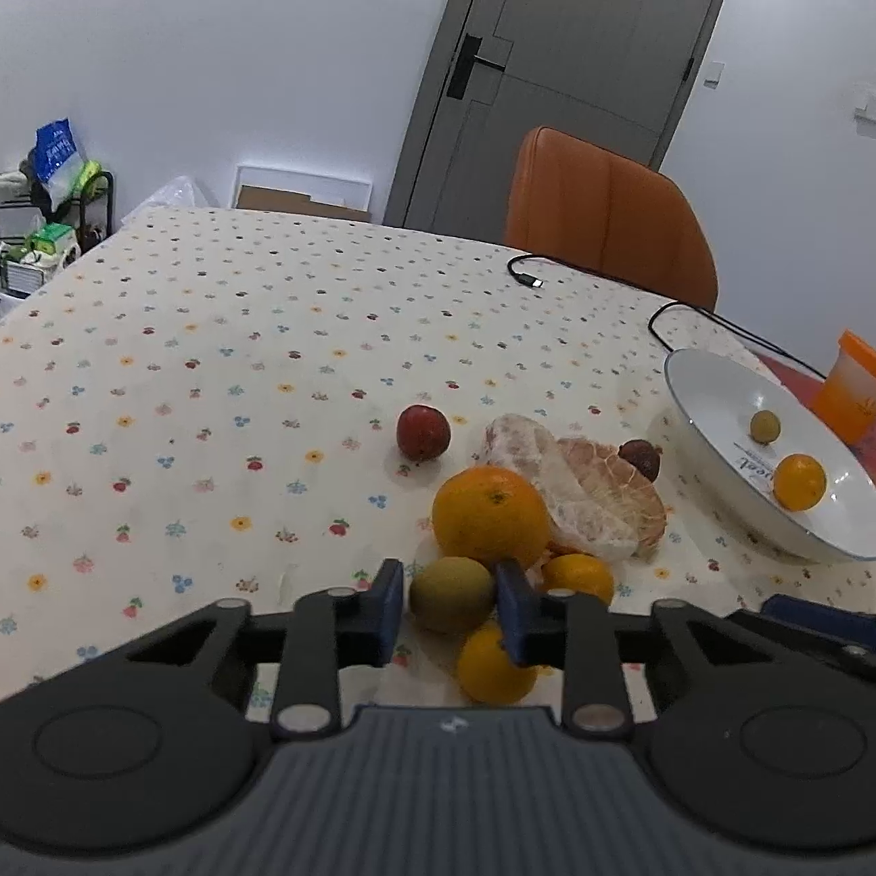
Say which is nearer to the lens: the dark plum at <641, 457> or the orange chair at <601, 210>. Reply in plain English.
Between the dark plum at <641, 457> and the orange chair at <601, 210>, the one closer to the camera is the dark plum.
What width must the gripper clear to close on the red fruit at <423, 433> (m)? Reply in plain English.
Side to side, the width of the red fruit at <423, 433> is about 0.024 m.
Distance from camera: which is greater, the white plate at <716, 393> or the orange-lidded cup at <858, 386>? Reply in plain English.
As for the white plate at <716, 393> and the orange-lidded cup at <858, 386>, the farther away is the orange-lidded cup.
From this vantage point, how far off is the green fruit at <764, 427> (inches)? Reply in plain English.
From the lens, the green fruit at <764, 427> is about 12.9 in away.
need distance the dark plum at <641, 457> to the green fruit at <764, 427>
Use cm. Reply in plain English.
As the crow flies, the dark plum at <641, 457> to the green fruit at <764, 427> is 16.4 cm.
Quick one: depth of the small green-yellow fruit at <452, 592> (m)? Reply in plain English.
The small green-yellow fruit at <452, 592> lies at roughly 0.138 m from the camera.
